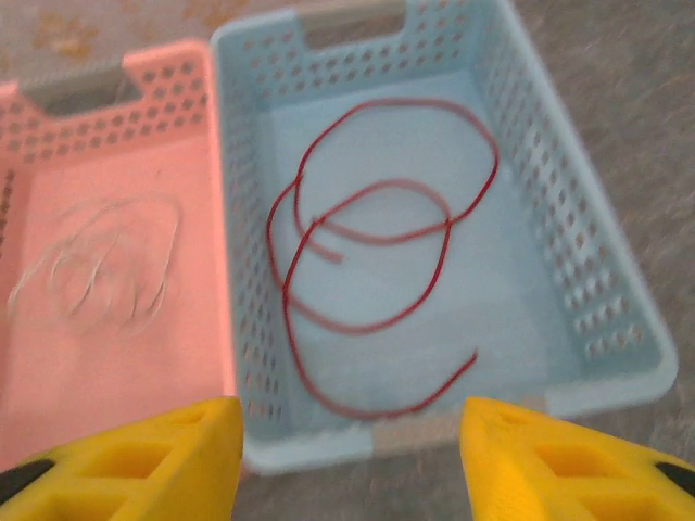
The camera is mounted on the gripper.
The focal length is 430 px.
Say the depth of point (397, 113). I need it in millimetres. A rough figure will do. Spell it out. Three hundred fifty-nine millimetres
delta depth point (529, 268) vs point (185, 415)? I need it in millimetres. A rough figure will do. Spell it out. Two hundred sixteen millimetres
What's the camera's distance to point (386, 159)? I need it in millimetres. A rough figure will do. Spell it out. Three hundred forty-three millimetres
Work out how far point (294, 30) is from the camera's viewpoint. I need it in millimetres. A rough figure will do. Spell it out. Three hundred eleven millimetres
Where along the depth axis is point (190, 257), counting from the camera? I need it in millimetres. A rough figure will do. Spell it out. Three hundred twenty-six millimetres
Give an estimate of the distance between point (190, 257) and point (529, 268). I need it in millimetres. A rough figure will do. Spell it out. Two hundred fifty millimetres
